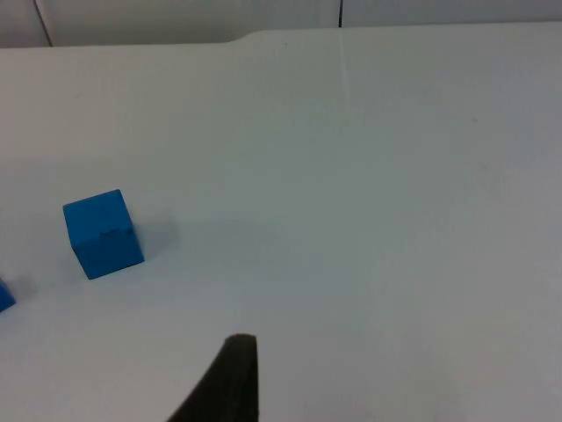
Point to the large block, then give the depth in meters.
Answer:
(102, 232), 0.436 meters

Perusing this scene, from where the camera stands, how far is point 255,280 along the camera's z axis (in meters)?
0.464

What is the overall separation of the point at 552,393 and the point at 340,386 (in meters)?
0.154

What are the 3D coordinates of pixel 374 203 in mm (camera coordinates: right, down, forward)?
(92, -22, 520)

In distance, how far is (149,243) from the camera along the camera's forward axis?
1.619 ft

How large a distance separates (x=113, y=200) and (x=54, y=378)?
149 mm

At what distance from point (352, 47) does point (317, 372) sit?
0.459 meters

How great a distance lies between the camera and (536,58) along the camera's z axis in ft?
2.221

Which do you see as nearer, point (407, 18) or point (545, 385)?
point (545, 385)

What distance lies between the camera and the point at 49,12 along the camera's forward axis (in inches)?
27.84

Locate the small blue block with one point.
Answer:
(4, 296)

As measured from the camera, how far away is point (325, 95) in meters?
0.636

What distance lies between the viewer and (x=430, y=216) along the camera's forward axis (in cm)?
50.8

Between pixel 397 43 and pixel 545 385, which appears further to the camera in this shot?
pixel 397 43

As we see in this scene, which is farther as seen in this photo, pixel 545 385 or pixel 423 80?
pixel 423 80

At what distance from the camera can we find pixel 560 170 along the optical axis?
1.788ft

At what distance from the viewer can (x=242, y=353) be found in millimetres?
105

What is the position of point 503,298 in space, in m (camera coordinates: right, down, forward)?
(0.185, 0.060, 0.448)

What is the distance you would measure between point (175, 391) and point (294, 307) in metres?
0.115
